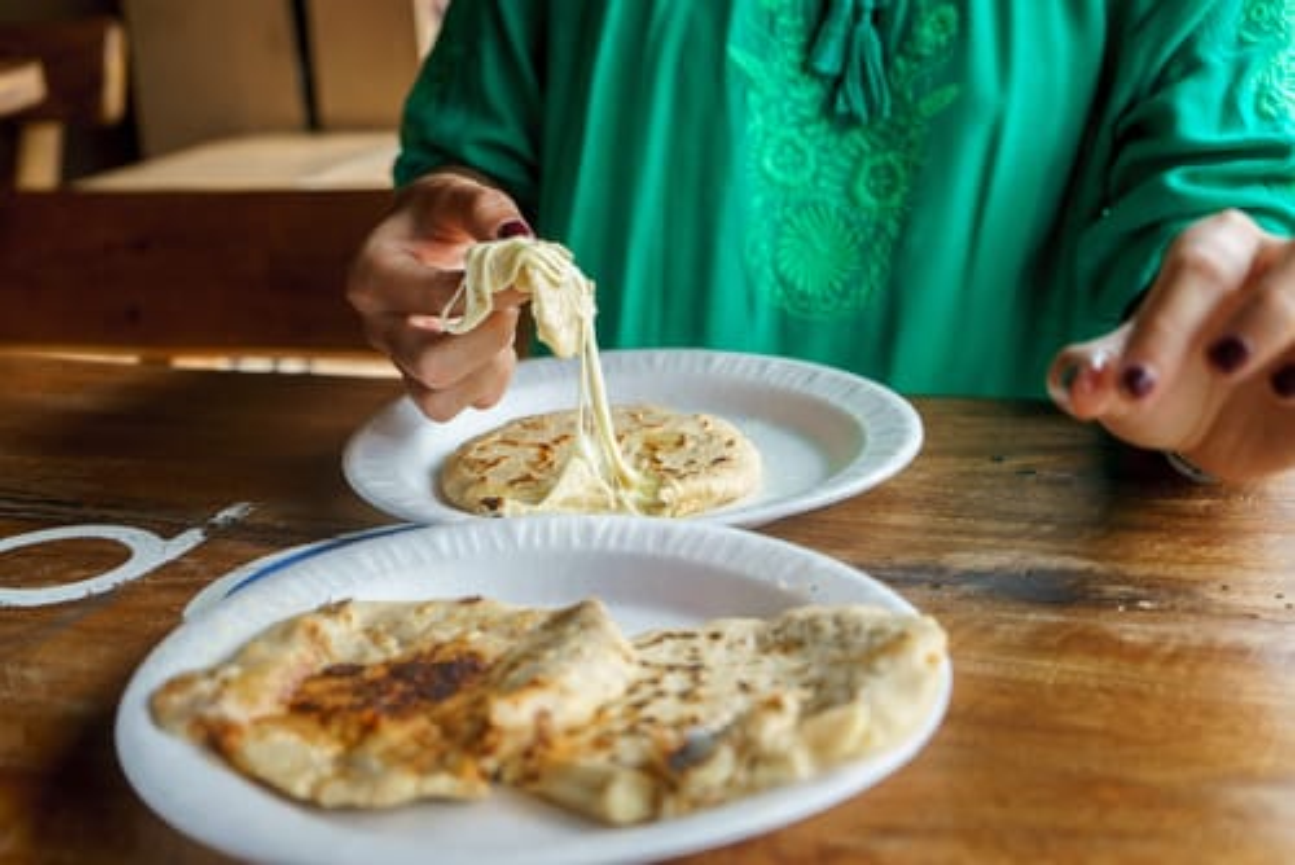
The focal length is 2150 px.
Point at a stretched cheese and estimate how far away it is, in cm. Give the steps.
Pixel: (563, 340)
Edge pixels: (503, 242), (630, 511)
Span in the image = √((630 − 503)² + (511 − 242)²) = 297 px
True span ≈ 11.0 cm
Distance = focal length × true span / span in the image = 2150 × 11.0 / 297 = 79.6 cm
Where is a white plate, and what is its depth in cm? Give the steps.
Pixel: (747, 392)
Edge pixels: (348, 444), (918, 418)
Span in the image = √((918 − 348)² + (444 − 418)²) = 571 px
True span ≈ 22.3 cm
Distance = focal length × true span / span in the image = 2150 × 22.3 / 571 = 84.0 cm
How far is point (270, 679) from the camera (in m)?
0.61
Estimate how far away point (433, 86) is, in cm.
105.4
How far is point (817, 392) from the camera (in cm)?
85.9
